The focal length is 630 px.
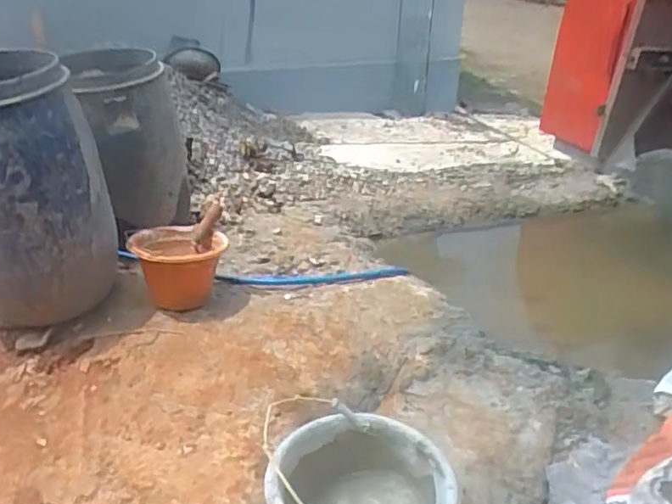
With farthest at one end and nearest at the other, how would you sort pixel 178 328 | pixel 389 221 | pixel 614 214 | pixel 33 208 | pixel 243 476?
pixel 614 214 → pixel 389 221 → pixel 178 328 → pixel 33 208 → pixel 243 476

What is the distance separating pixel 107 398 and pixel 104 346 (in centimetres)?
18.4

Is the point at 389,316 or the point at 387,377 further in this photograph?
the point at 389,316

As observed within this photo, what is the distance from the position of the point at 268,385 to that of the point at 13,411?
1.885 feet

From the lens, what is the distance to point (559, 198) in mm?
2650

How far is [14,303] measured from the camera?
4.735 ft

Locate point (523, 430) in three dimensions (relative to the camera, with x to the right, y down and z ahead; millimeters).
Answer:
(368, 354, 1242)

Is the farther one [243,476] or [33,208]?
[33,208]

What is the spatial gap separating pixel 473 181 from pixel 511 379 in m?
1.418

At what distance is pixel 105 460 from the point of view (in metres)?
1.195

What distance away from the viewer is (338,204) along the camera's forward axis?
222.5 cm

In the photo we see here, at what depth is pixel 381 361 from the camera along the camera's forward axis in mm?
1387

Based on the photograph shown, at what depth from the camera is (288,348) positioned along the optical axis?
1455mm

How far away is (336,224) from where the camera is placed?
217.7cm

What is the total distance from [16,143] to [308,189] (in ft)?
3.774

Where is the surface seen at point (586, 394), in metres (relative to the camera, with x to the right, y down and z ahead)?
(0.522, 0.299, 1.325)

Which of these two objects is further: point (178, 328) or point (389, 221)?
point (389, 221)

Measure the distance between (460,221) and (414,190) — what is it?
0.213 meters

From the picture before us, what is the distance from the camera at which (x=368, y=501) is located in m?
1.021

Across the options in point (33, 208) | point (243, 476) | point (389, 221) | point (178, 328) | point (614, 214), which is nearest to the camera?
point (243, 476)

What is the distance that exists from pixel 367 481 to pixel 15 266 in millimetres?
909

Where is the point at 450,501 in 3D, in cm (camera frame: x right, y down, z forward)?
(17.1, 37.2, 92.7)

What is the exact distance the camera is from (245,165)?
230.5 centimetres
